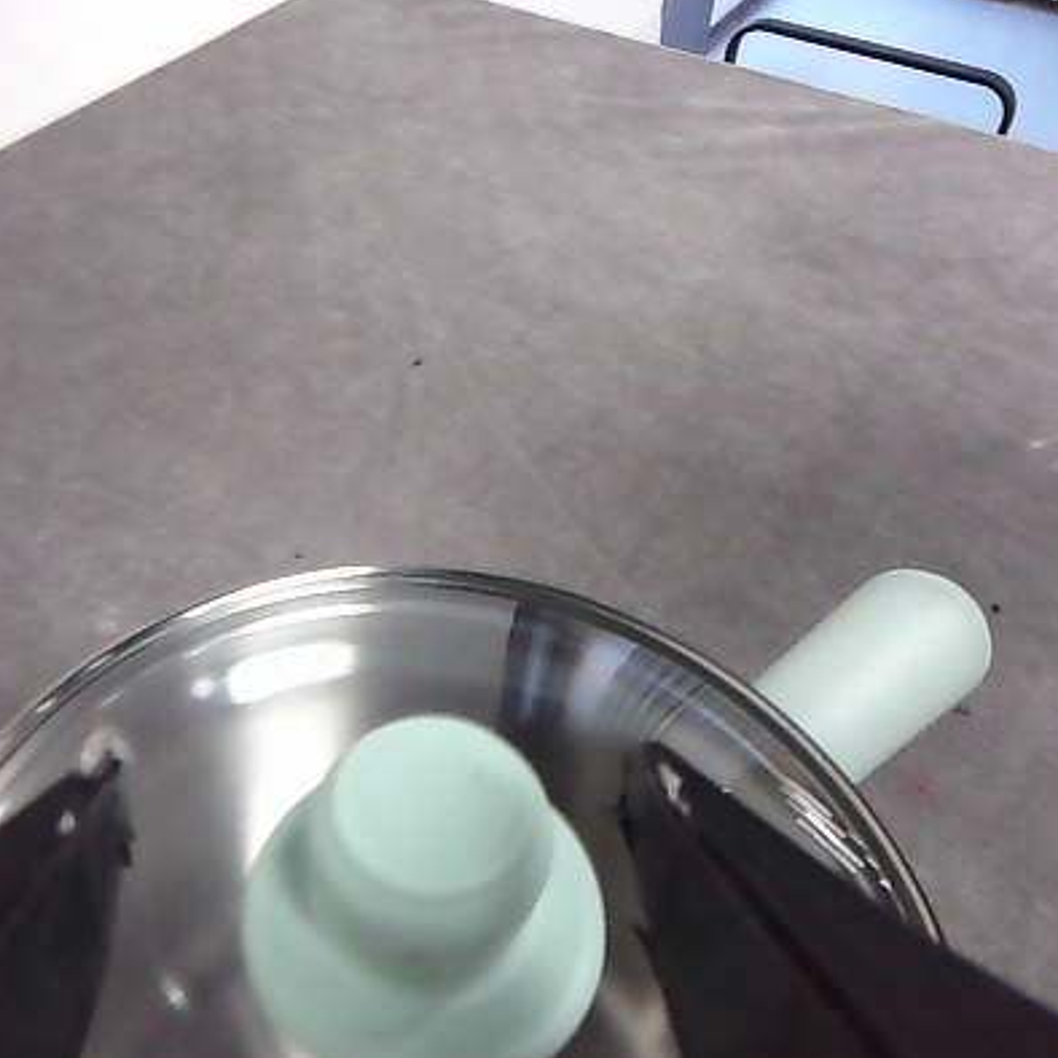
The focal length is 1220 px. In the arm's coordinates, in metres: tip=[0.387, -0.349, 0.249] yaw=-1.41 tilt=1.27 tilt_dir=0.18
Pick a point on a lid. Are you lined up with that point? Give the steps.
Lid: at (422, 906)
Spot straight below the gripper: (406, 1041)
Error right in the image ≈ 0.003 m
Error up in the image ≈ 0.008 m
Image right, in the arm's axes = (cos(yaw), sin(yaw)) = (cos(-1.41), sin(-1.41)) = (0.160, -0.987)
Image up, in the arm's axes = (-sin(yaw), cos(yaw)) = (0.987, 0.160)
Move = error right × image right + error up × image up = 0.003 × (0.160, -0.987) + 0.008 × (0.987, 0.160) = (0.008, -0.002) m
Target = tip + move = (0.387, -0.349) + (0.008, -0.002) = (0.395, -0.351) m
Distance to move = √(0.008² + (-0.002)²) = 0.008 m
Lined up (within 0.02 m)? 0.008 < 0.02, so yes
